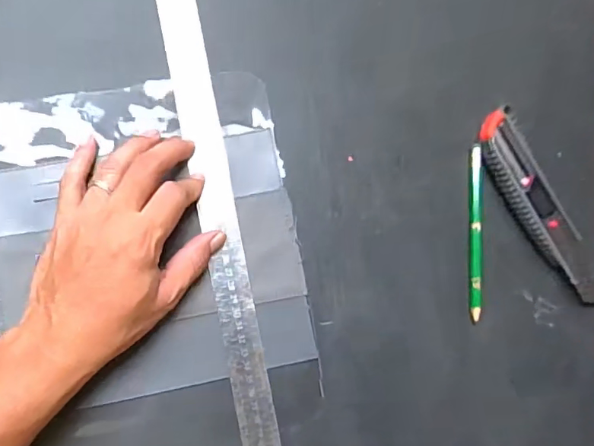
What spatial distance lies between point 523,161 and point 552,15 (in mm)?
143

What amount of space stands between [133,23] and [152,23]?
14mm

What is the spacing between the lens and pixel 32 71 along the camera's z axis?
0.338 meters

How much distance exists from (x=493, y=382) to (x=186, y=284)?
260mm

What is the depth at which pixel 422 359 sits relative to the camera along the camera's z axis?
39.2cm

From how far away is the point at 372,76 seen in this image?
1.383ft

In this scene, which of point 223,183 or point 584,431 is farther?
point 584,431

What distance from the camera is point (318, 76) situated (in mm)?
402

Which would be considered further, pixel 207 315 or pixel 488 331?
pixel 488 331

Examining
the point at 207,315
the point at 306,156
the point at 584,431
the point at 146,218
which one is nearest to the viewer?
the point at 146,218

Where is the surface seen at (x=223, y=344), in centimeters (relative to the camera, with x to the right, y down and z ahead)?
(-5.4, 8.9, 34.1)

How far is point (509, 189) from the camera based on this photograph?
42.1 cm

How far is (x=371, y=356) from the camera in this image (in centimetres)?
38.0

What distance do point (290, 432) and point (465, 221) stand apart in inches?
8.45

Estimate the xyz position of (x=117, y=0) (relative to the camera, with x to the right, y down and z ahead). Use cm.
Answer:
(-13.6, -16.4, 36.1)

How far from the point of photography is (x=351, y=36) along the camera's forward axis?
418mm

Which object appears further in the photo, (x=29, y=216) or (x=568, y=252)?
(x=568, y=252)

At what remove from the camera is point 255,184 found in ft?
1.195

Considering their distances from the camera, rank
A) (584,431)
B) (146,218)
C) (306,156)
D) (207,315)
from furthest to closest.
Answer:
1. (584,431)
2. (306,156)
3. (207,315)
4. (146,218)

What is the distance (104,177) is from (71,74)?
9.9 centimetres

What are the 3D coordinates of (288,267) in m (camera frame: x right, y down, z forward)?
(-0.009, 0.035, 0.363)

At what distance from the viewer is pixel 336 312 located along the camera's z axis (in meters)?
0.372

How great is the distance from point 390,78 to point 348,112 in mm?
48
